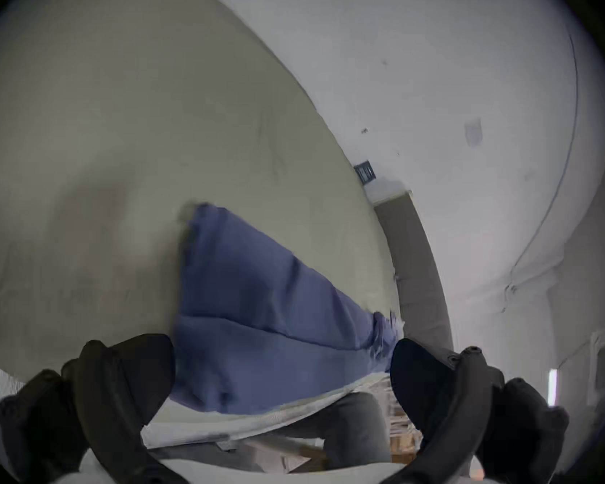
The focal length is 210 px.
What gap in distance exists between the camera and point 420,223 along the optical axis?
4.109 feet

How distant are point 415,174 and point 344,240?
1250 millimetres

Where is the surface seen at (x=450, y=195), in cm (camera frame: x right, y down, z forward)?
(129.5, -40.4, 146.8)

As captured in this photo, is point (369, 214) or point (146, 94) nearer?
point (146, 94)

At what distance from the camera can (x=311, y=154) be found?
467mm

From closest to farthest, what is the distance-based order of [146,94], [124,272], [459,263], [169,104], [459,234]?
[124,272]
[146,94]
[169,104]
[459,234]
[459,263]

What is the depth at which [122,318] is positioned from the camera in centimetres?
7.5

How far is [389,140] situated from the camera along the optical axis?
1.133 meters

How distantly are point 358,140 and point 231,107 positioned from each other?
1112 millimetres

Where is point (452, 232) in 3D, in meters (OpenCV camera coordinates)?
(1.577, -0.107, 1.807)

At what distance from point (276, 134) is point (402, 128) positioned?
3.647 ft

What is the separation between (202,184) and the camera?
15.6 centimetres

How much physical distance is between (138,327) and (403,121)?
4.615 feet

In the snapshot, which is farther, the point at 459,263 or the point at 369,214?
the point at 459,263

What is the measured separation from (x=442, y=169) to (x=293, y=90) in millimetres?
1275

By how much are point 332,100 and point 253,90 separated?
32.52 inches

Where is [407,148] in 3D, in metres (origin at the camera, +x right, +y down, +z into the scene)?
(0.706, -0.617, 1.176)

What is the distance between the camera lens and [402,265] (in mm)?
1162

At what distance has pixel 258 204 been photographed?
21.5 cm

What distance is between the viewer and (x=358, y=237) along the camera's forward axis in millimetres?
631

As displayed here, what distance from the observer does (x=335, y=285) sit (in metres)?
0.344

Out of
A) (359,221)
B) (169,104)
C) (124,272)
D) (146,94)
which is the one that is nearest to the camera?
(124,272)

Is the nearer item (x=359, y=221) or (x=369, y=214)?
(x=359, y=221)
